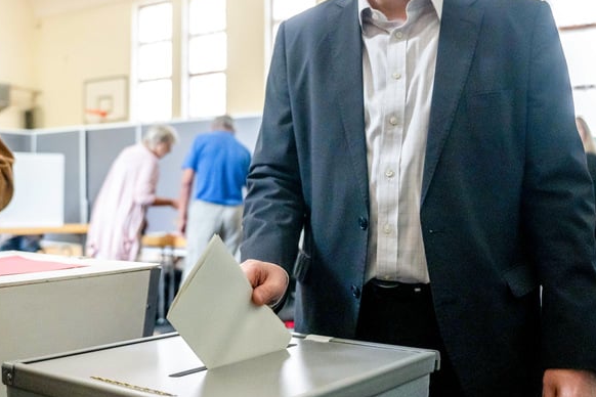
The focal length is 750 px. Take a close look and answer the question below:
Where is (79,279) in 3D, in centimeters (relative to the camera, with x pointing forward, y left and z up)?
(125, 36, -13)

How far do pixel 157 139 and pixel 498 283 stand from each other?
4.19 m

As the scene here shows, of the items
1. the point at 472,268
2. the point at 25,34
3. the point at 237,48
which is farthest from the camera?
the point at 25,34

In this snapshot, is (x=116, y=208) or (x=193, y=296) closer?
(x=193, y=296)

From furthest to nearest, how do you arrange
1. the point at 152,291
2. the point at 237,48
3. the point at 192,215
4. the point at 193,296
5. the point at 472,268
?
the point at 237,48, the point at 192,215, the point at 152,291, the point at 472,268, the point at 193,296

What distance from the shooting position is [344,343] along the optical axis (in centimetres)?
90

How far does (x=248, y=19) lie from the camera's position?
952 cm

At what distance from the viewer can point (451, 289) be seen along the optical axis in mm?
1071

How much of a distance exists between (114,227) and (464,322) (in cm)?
413

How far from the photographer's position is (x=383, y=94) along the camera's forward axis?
116cm

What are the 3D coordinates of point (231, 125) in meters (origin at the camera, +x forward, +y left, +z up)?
(4.99, 0.44, 0.49)

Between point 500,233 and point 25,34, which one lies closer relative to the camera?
point 500,233

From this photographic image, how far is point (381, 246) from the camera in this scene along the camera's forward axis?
112 centimetres

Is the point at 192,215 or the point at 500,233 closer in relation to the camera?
the point at 500,233

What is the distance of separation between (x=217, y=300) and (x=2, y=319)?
1.71 ft

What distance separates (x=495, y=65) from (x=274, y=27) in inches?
338

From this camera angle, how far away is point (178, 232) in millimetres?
5399

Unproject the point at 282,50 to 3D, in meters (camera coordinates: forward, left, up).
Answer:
(1.29, 0.03, 0.26)

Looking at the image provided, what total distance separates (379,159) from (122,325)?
0.55 meters

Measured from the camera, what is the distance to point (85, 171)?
7.66 metres

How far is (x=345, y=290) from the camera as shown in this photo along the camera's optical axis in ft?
3.70

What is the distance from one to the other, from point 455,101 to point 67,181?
7280mm

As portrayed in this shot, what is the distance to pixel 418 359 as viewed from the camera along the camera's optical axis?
812 mm
